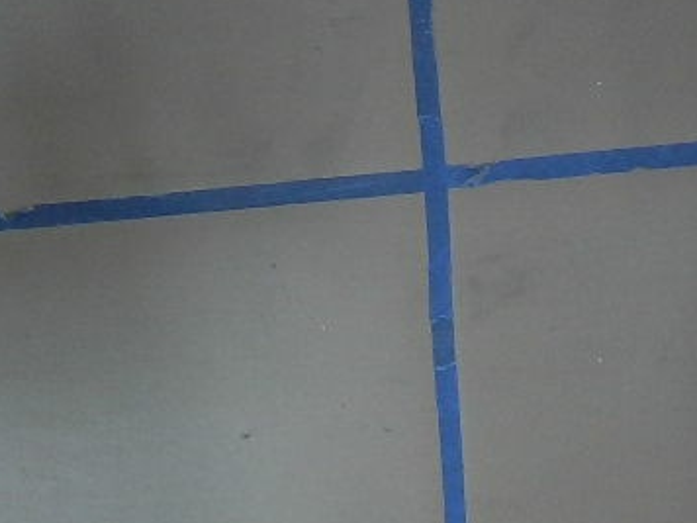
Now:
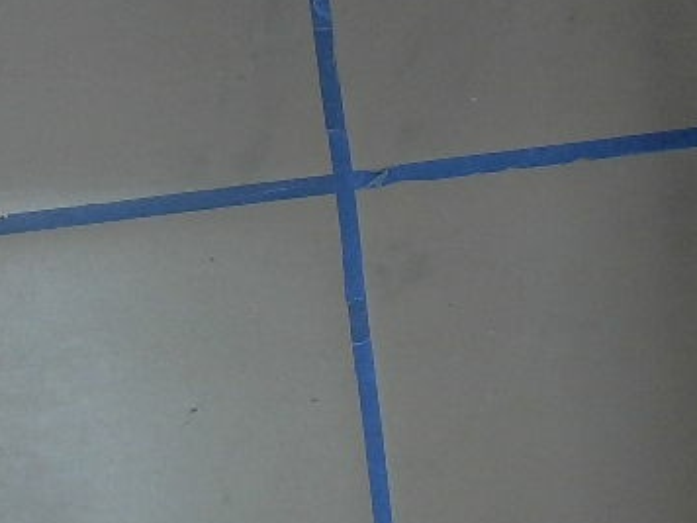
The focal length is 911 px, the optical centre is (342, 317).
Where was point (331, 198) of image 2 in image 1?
[419, 198]
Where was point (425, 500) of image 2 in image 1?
out of view
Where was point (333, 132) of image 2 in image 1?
[425, 118]
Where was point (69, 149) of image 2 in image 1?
[106, 129]
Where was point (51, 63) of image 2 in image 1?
[86, 23]
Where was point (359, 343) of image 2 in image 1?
[442, 368]
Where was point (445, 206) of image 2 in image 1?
[554, 212]
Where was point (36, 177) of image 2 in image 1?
[67, 161]
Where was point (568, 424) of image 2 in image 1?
[680, 467]
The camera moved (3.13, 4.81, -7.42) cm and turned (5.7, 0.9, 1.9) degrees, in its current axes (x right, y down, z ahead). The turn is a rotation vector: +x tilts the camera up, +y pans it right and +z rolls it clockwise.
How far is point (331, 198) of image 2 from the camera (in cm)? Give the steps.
Same point in image 1: (419, 198)
Lens distortion: small
Corrected for the turn = (419, 198) rotated by (-5.7, -0.9, -1.9) degrees = (402, 287)
Disparity in y = 287 - 198 = 89 px
Pixels from centre = 287 - 317 = -30 px
Depth = (focal length * move down - pixels from centre * move ahead) / disparity = (911 * 4.81 - (-30) * (-7.42)) / 89 = (4381.91 - 222.6) / 89 = 4159.31 / 89 = 46.7 cm
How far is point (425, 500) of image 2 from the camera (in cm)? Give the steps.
Same point in image 1: out of view, so can't triangulate
Estimated depth ~ 49.5 cm
